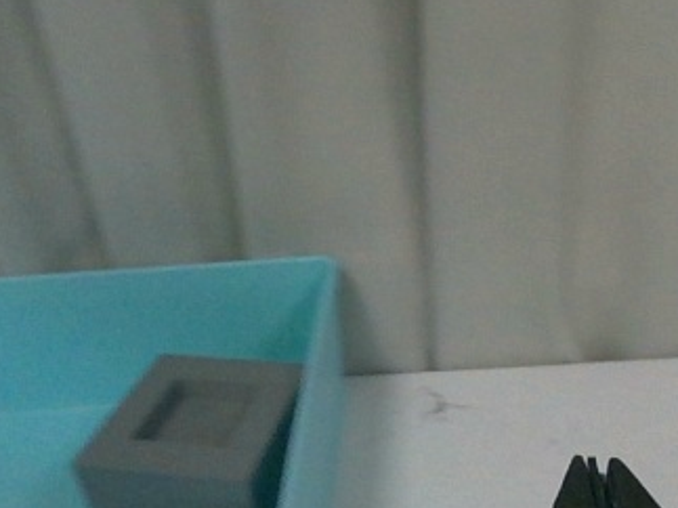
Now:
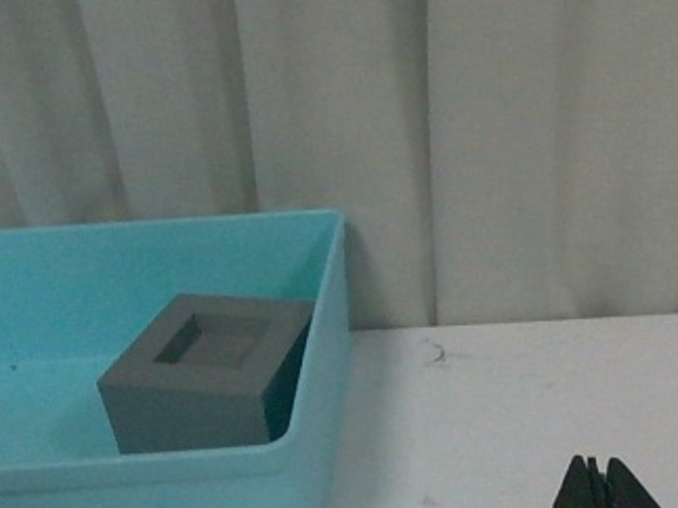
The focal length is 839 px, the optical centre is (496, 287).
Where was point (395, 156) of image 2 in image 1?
[391, 199]
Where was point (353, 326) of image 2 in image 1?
[346, 376]
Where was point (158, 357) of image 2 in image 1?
[138, 433]
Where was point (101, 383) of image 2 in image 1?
[77, 463]
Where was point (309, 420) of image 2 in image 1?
out of view
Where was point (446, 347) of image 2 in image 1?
[444, 396]
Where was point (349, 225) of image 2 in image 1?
[341, 271]
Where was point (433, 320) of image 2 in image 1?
[431, 364]
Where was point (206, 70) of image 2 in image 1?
[187, 112]
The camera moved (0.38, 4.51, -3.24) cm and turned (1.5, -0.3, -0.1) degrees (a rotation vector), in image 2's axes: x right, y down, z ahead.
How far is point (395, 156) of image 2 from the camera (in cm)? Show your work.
Match in image 1: (391, 199)
Lens distortion: small
With the camera's turn undone = (391, 199) rotated by (-1.5, 0.3, 0.1) degrees = (396, 221)
Shift in y = 221 - 156 = 65 px
Pixels from centre = 221 - 287 = -66 px
Depth = (focal length × move down - pixels from centre × move ahead) / shift = (839 × 4.51 - (-66) × (-3.24)) / 65 = (3783.89 - 213.84) / 65 = 3570.05 / 65 = 54.9 cm
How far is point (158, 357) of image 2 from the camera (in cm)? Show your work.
Match in image 1: (138, 433)
Lens distortion: small
With the camera's turn undone = (138, 433) rotated by (-1.5, 0.3, 0.1) degrees = (141, 455)
Shift in y = 455 - 357 = 98 px
Pixels from centre = 455 - 287 = 168 px
Depth = (focal length × move down - pixels from centre × move ahead) / shift = (839 × 4.51 - 168 × (-3.24)) / 98 = (3783.89 - (-544.32)) / 98 = 4328.21 / 98 = 44.2 cm
